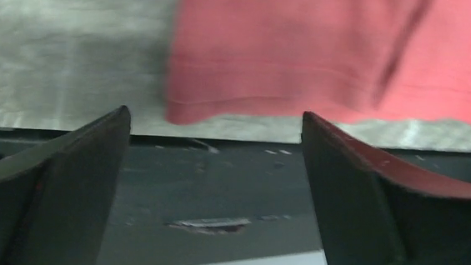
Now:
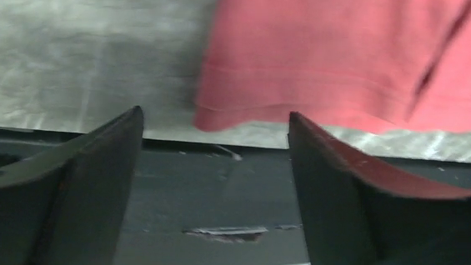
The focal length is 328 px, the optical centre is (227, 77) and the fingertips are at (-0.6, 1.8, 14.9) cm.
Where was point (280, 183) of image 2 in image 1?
[259, 175]
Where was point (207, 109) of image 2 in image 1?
[178, 103]
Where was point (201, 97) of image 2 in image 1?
[171, 92]
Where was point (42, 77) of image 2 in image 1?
[18, 78]
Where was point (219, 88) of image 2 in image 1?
[187, 83]
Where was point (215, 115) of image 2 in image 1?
[185, 108]
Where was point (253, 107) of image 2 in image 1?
[222, 101]
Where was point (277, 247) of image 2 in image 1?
[260, 239]
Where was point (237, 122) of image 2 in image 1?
[208, 116]
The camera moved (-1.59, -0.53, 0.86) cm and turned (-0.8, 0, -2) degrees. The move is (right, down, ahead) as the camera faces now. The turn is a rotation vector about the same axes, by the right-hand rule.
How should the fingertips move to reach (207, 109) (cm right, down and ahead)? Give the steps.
Match in image 1: (178, 103)
Lens distortion: small
Corrected for the turn = (178, 103) rotated by (0.8, 0, 2) degrees = (177, 97)
Disparity in x = 177 - 207 = -30 px
Pixels from centre = 177 - 227 = -50 px
Depth = (focal length × move right - pixels from centre × move ahead) / disparity = (328 × (-1.59) - (-50) × 0.86) / (-30) = (-521.52 - (-43)) / (-30) = -478.52 / (-30) = 16.0 cm
Right of the camera = (x - centre x) × depth / focal length = (207 - 227) × 16.0 / 328 = -1.0 cm
Down from the camera = (y - centre y) × depth / focal length = (109 - 77) × 16.0 / 328 = 1.6 cm
From the fingertips = (right, down, depth) - fingertips = (-1.0, 1.6, 16.0) - (-0.6, 1.8, 14.9) = (-0.4, -0.2, 1.1) cm
Between the fingers? maybe
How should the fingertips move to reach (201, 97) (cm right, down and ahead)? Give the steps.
Match in image 1: (171, 92)
Lens distortion: small
Corrected for the turn = (171, 92) rotated by (0.8, 0, 2) degrees = (171, 85)
Disparity in x = 171 - 201 = -30 px
Pixels from centre = 171 - 227 = -56 px
Depth = (focal length × move right - pixels from centre × move ahead) / disparity = (328 × (-1.59) - (-56) × 0.86) / (-30) = (-521.52 - (-48.16)) / (-30) = -473.36 / (-30) = 15.8 cm
Right of the camera = (x - centre x) × depth / focal length = (201 - 227) × 15.8 / 328 = -1.3 cm
Down from the camera = (y - centre y) × depth / focal length = (97 - 77) × 15.8 / 328 = 1.0 cm
From the fingertips = (right, down, depth) - fingertips = (-1.3, 1.0, 15.8) - (-0.6, 1.8, 14.9) = (-0.7, -0.8, 0.9) cm
Between the fingers? maybe
